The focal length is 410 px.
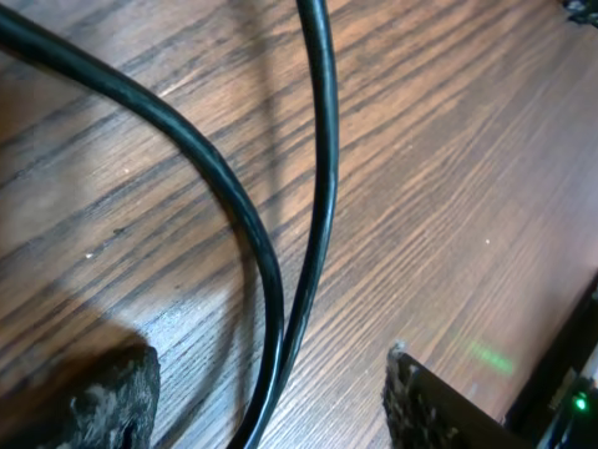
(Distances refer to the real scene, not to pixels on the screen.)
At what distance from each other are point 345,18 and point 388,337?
0.399ft

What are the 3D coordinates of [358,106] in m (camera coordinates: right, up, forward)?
(0.017, 0.034, 0.117)

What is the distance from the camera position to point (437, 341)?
0.676 feet

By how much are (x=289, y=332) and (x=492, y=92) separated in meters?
0.127

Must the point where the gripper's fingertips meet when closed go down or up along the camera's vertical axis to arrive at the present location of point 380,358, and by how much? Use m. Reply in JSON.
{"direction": "down", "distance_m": 0.022}

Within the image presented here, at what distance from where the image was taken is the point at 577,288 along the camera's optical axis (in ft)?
1.283

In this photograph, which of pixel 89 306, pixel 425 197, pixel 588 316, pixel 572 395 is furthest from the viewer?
pixel 588 316

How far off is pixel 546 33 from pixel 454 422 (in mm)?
187

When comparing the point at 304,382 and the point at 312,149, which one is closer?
the point at 312,149

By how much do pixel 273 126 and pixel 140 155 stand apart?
34mm

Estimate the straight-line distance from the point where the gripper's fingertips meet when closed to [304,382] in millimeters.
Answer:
50

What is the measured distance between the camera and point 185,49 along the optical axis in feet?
0.257

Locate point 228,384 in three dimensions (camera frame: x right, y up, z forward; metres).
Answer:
(-0.020, -0.046, 0.114)

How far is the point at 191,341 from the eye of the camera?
3.95 inches

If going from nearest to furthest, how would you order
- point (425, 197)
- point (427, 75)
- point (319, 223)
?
point (319, 223), point (427, 75), point (425, 197)

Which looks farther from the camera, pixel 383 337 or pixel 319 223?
pixel 383 337

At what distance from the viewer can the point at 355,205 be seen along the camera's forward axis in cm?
12.9

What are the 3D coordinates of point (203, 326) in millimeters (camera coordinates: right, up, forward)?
(-24, -26, 102)

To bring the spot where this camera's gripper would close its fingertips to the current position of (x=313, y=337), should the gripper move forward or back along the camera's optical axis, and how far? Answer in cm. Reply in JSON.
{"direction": "forward", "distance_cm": 4.0}

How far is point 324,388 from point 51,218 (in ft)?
0.370

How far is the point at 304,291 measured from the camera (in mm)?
112

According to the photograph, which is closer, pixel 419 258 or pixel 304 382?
pixel 304 382

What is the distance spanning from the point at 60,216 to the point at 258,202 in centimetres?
4.6

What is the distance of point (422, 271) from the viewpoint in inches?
6.82

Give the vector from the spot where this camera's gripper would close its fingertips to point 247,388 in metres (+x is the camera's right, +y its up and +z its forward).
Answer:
(-0.009, -0.015, 0.025)

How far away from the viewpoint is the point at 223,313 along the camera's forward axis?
0.344 feet

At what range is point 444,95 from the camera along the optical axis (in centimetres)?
14.5
